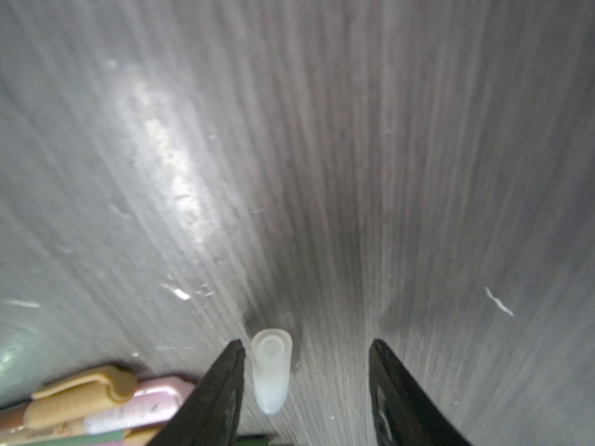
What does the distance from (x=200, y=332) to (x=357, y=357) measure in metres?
0.068

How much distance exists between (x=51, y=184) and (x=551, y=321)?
0.174 meters

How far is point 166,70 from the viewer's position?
5.0 cm

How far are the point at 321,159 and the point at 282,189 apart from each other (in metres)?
0.013

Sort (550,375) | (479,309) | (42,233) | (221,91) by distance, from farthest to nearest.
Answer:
(550,375) → (479,309) → (42,233) → (221,91)

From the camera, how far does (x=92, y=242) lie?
7.5 centimetres

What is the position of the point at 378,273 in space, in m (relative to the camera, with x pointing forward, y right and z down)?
(0.083, 0.027, 0.015)

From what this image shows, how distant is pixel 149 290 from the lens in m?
0.087

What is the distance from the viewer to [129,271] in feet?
0.268

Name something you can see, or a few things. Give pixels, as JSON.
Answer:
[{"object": "clear cap", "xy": [270, 370]}]

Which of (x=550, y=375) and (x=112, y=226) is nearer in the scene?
(x=112, y=226)

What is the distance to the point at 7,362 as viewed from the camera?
11.0 cm

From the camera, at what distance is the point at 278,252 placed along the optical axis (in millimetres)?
78

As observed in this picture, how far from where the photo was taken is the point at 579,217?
71 millimetres

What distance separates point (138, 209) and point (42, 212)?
26 millimetres

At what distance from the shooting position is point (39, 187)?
65 mm

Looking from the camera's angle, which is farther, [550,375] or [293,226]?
[550,375]

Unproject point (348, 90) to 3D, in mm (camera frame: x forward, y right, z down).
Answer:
(52, 11, -27)
